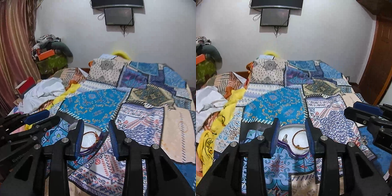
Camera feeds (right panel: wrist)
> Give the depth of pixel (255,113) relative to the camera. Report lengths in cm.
Roughly 27.9 cm
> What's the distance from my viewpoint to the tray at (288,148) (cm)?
Roughly 20.0 cm
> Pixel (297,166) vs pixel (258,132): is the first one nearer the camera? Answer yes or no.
Yes
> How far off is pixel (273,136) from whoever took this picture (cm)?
Roughly 8.2 cm
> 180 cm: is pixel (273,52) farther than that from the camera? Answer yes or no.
No
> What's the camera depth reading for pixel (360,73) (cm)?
Roughly 182.1 cm
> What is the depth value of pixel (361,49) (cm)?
Roughly 143.3 cm
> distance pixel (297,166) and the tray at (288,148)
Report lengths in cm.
Roughly 5.4 cm
